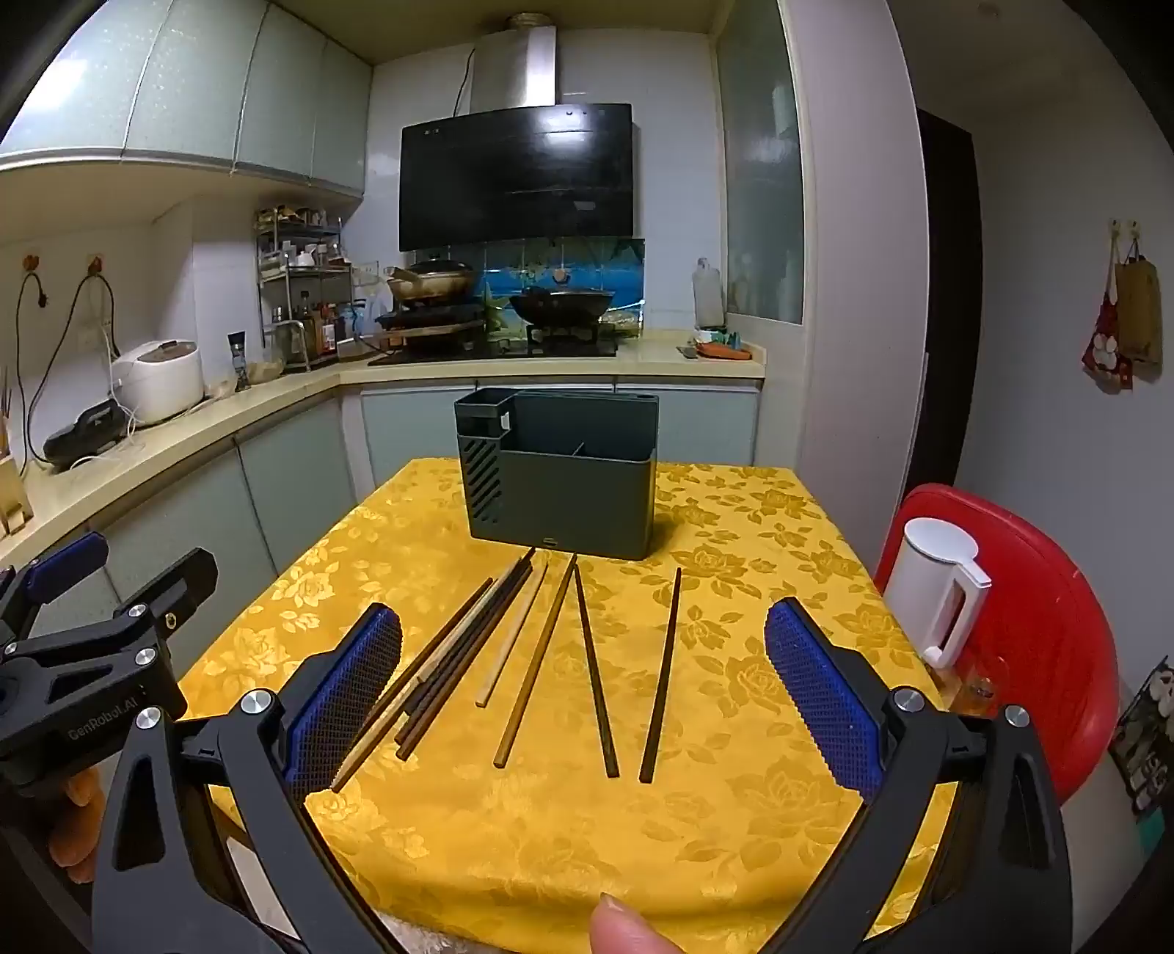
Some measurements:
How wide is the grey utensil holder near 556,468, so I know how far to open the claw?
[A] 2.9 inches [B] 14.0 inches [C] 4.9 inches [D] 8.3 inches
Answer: [D]
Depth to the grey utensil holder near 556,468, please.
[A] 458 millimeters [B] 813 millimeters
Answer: [A]
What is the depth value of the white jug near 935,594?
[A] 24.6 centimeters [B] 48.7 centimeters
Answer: [B]
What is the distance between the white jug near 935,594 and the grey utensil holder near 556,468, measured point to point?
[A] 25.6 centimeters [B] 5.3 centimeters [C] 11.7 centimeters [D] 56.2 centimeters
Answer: [D]
